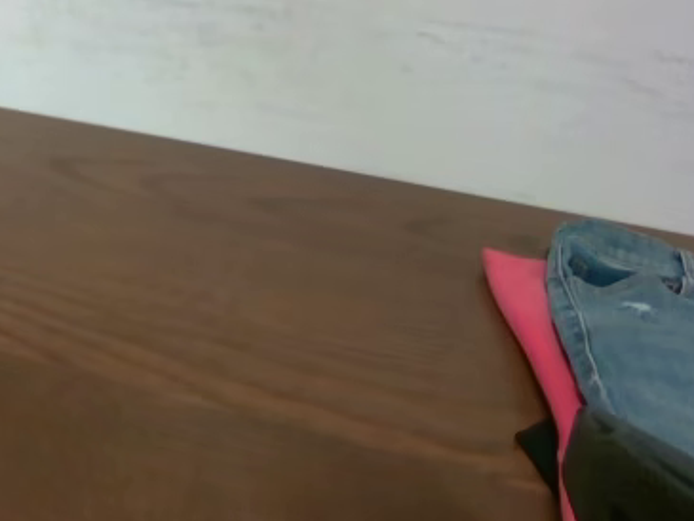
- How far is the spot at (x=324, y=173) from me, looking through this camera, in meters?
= 0.606
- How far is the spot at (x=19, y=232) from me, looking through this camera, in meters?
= 0.431
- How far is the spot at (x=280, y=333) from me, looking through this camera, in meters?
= 0.388
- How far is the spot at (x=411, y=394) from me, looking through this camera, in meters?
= 0.362
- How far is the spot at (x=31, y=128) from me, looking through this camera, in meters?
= 0.597
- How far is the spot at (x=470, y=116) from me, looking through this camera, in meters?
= 0.575
